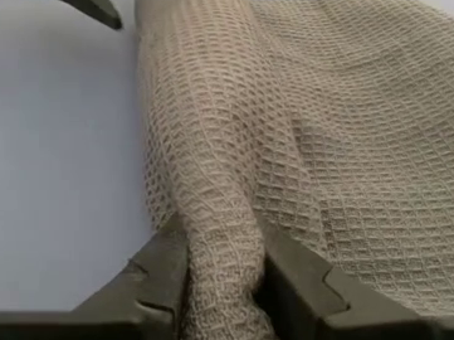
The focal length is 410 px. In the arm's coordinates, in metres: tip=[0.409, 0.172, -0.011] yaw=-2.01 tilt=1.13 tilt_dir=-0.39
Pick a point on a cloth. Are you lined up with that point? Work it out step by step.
Cloth: pixel (348, 121)
Where the gripper would land if lowered straight down: (220, 226)
Error right in the image ≈ 0.059 m
Error up in the image ≈ 0.072 m
Image right, in the arm's axes = (cos(yaw), sin(yaw)) = (cos(-2.01), sin(-2.01)) = (-0.425, -0.905)
Image up, in the arm's axes = (-sin(yaw), cos(yaw)) = (0.905, -0.425)
Move = error right × image right + error up × image up = 0.059 × (-0.425, -0.905) + 0.072 × (0.905, -0.425) = (0.040, -0.084) m
Target = tip + move = (0.409, 0.172) + (0.040, -0.084) = (0.449, 0.088) m
Length of the move = √(0.040² + (-0.084)²) = 0.093 m
Lined up (within 0.02 m)? 0.093 ≥ 0.02, so no
